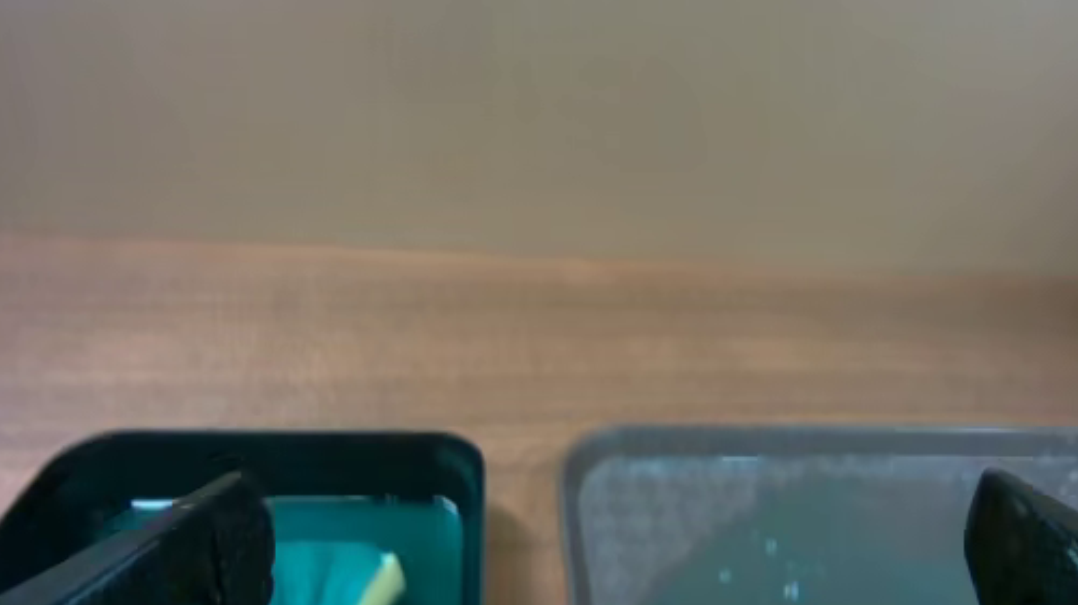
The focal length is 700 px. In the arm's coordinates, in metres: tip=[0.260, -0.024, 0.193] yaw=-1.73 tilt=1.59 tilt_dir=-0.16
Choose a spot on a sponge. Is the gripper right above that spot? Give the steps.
Sponge: pixel (377, 603)
Going straight down, the gripper lands: below the picture
Error right in the picture ≈ -0.072 m
Error up in the picture ≈ 0.115 m
Picture right, in the arm's axes = (cos(yaw), sin(yaw)) = (cos(-1.73), sin(-1.73)) = (-0.159, -0.987)
Picture up, in the arm's axes = (-sin(yaw), cos(yaw)) = (0.987, -0.159)
Move = error right × picture right + error up × picture up = -0.072 × (-0.159, -0.987) + 0.115 × (0.987, -0.159) = (0.125, 0.053) m
Target = tip + move = (0.260, -0.024) + (0.125, 0.053) = (0.385, 0.029) m
Distance to move = √(0.125² + 0.053²) = 0.136 m
Lined up (within 0.02 m)? 0.136 ≥ 0.02, so no
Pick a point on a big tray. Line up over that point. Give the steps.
Big tray: pixel (835, 444)
Going straight down, the gripper lands: below the picture
Error right in the picture ≈ 0.157 m
Error up in the picture ≈ 0.269 m
Picture right, in the arm's axes = (cos(yaw), sin(yaw)) = (cos(-1.73), sin(-1.73)) = (-0.159, -0.987)
Picture up, in the arm's axes = (-sin(yaw), cos(yaw)) = (0.987, -0.159)
Move = error right × picture right + error up × picture up = 0.157 × (-0.159, -0.987) + 0.269 × (0.987, -0.159) = (0.241, -0.198) m
Target = tip + move = (0.260, -0.024) + (0.241, -0.198) = (0.501, -0.222) m
Distance to move = √(0.241² + (-0.198)²) = 0.312 m
Lined up before the move (within 0.02 m)? 0.312 ≥ 0.02, so no
